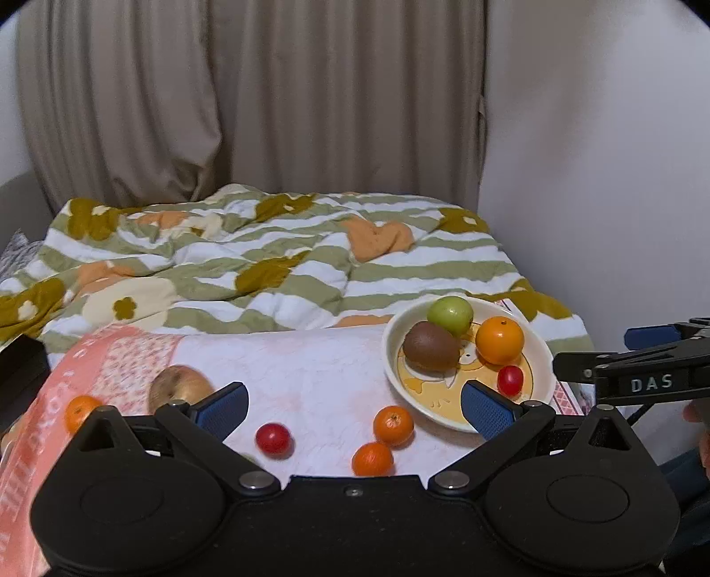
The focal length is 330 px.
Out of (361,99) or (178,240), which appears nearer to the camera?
(178,240)

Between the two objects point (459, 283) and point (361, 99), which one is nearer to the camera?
point (459, 283)

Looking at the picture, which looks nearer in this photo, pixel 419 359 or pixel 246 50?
pixel 419 359

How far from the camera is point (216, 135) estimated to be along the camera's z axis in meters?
1.07

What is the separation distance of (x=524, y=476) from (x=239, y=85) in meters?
1.41

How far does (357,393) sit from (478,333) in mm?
151

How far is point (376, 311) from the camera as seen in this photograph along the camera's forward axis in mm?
715

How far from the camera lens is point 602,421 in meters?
0.08

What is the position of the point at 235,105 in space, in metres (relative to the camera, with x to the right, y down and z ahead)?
(-0.483, -0.821, 1.090)

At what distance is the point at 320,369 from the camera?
14.27 inches

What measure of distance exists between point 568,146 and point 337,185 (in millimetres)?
970

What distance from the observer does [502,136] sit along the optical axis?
3.439ft

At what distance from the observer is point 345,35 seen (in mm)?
953

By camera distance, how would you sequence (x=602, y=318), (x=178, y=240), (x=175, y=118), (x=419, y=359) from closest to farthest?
(x=419, y=359) < (x=602, y=318) < (x=178, y=240) < (x=175, y=118)

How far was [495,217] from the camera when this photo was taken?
121.4 cm

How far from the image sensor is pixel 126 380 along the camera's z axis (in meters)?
0.33

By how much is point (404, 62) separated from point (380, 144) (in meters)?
0.38

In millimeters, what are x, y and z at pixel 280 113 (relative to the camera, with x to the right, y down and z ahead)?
(-309, -810, 1176)

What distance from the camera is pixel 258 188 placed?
1359 mm

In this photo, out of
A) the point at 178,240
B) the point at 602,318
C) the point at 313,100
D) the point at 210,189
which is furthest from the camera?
the point at 210,189

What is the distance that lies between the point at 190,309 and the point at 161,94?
36.69 inches

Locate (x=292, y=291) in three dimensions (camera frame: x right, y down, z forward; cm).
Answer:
(-13.3, -3.9, 69.8)
